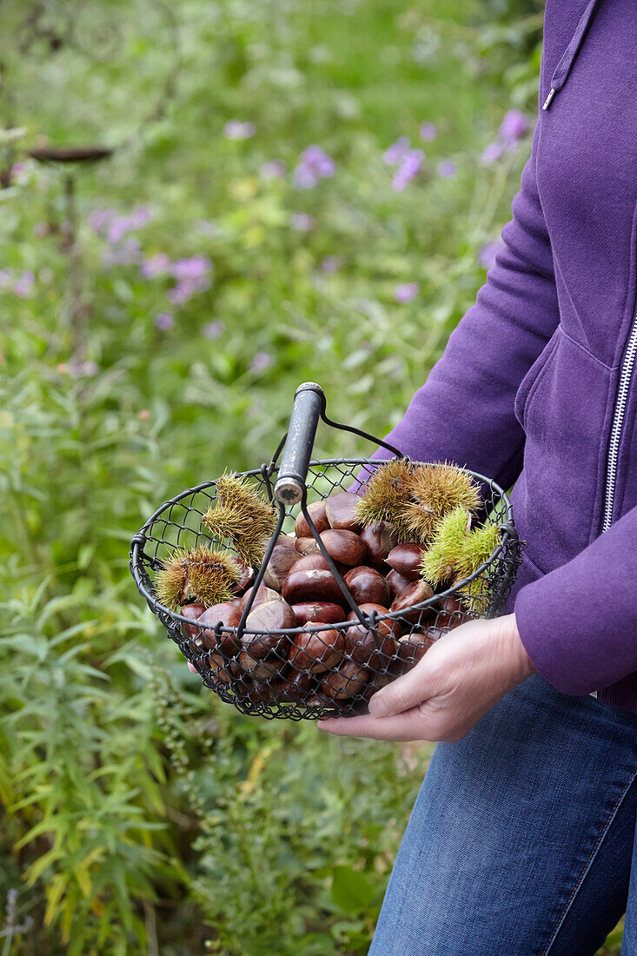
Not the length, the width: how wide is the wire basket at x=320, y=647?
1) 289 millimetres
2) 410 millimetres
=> 1
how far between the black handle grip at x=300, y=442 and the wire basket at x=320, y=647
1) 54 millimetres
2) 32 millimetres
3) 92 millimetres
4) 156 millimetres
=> 4
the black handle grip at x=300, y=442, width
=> 21 millimetres
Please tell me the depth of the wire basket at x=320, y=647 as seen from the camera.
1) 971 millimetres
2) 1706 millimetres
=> 1
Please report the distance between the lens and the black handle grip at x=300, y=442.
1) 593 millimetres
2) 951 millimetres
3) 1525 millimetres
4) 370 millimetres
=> 2
